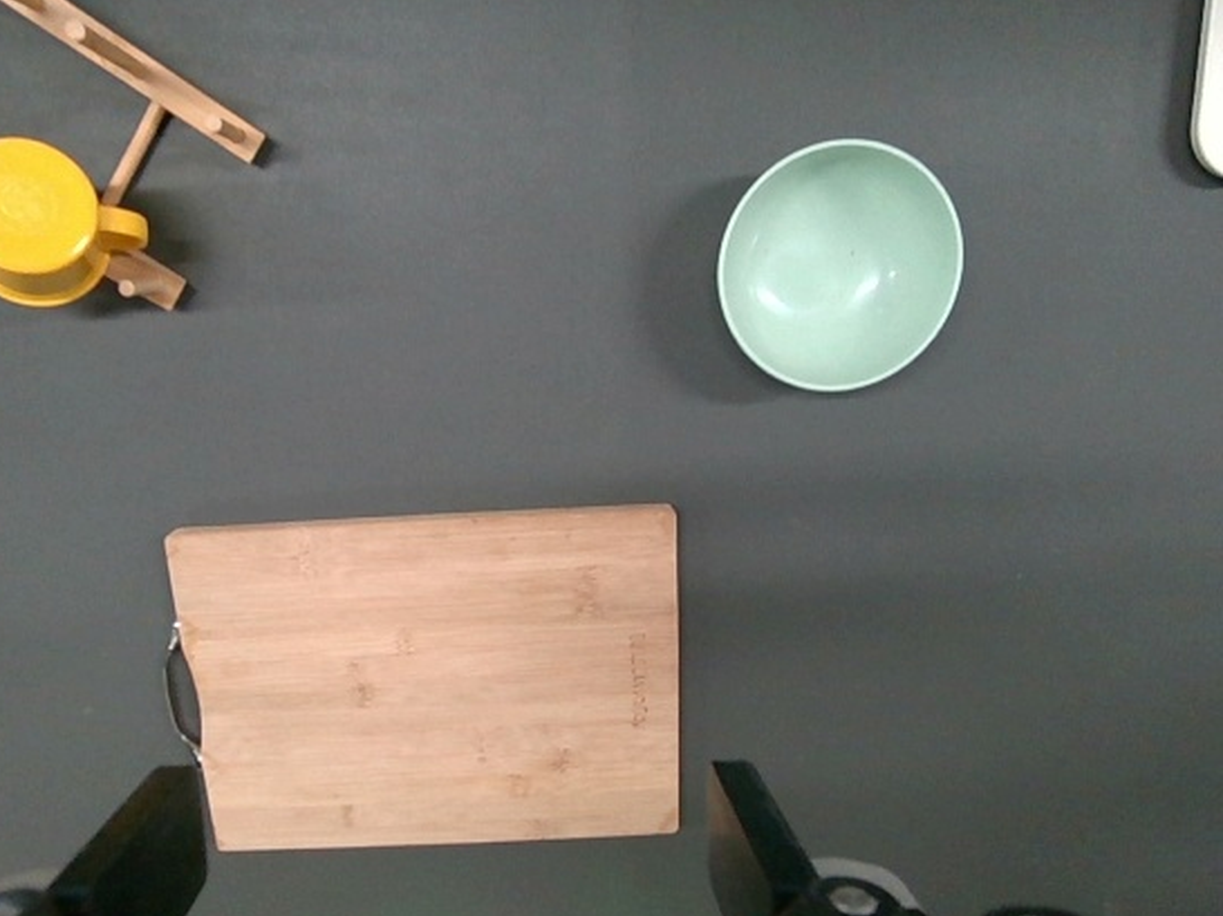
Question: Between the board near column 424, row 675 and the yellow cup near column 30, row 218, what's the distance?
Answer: 351 millimeters

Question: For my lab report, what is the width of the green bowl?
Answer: 135 millimeters

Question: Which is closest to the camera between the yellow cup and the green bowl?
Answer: the yellow cup

